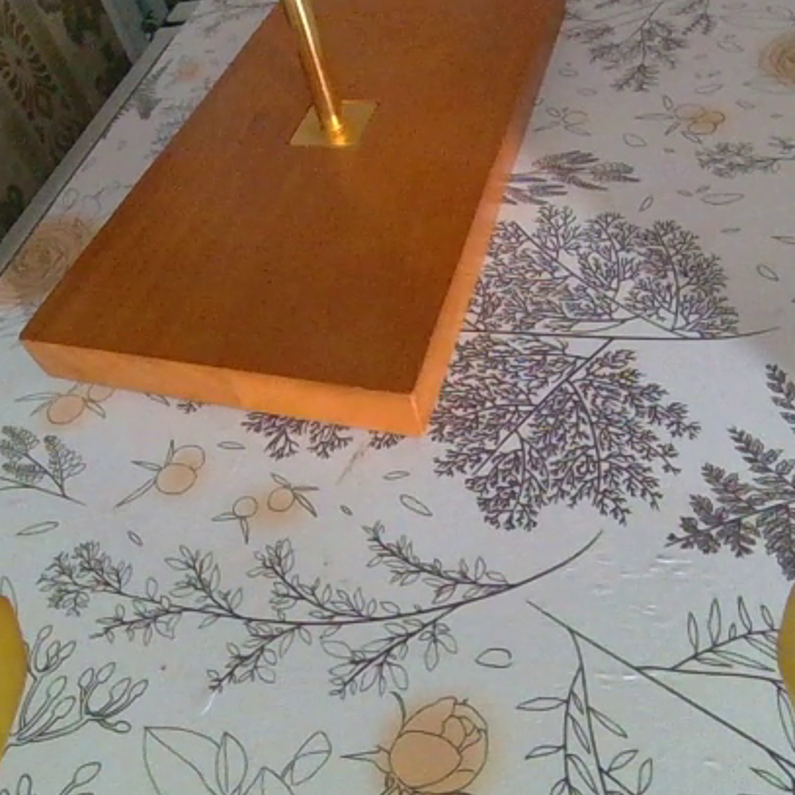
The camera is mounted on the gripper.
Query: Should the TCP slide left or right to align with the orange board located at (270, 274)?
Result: Left
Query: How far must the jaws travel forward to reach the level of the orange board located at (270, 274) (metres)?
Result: 0.131 metres
